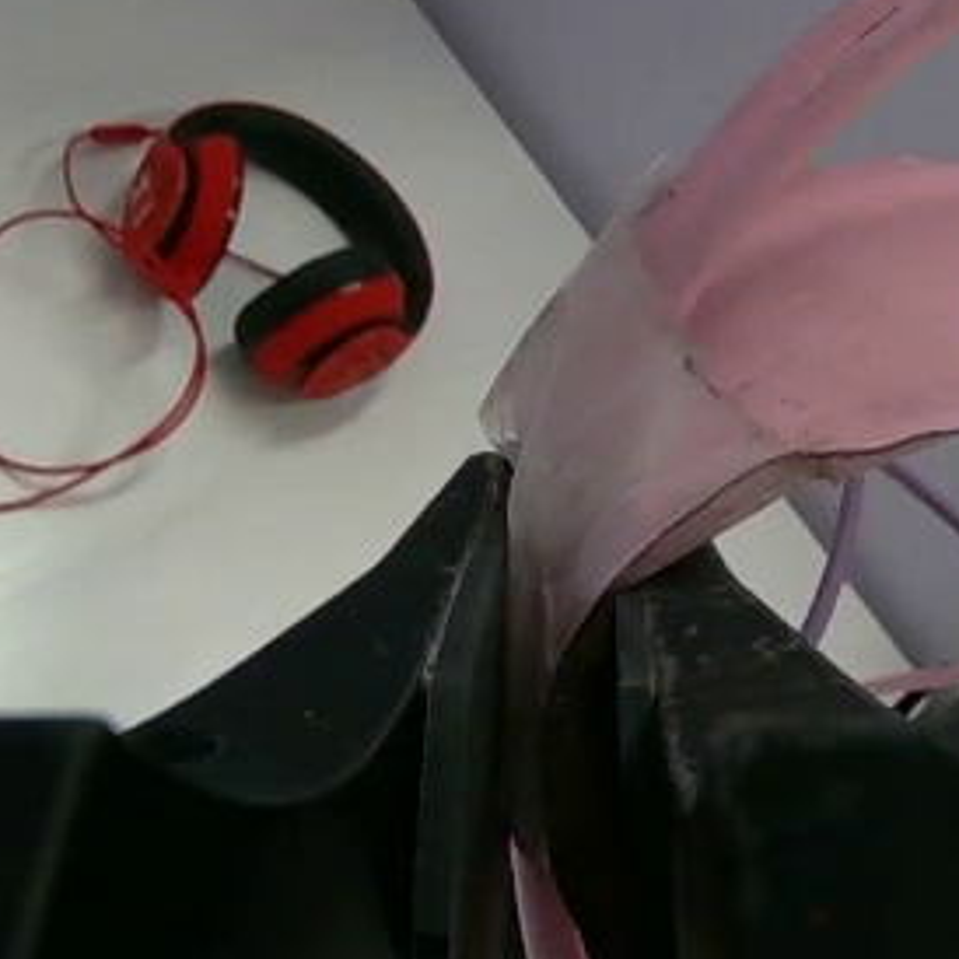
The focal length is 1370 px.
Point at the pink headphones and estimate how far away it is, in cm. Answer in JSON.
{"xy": [778, 323], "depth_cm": 11.9}
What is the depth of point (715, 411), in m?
0.113
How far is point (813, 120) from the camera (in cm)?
13.1
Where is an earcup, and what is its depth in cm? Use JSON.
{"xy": [320, 334], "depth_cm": 67.4}
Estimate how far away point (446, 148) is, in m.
0.941
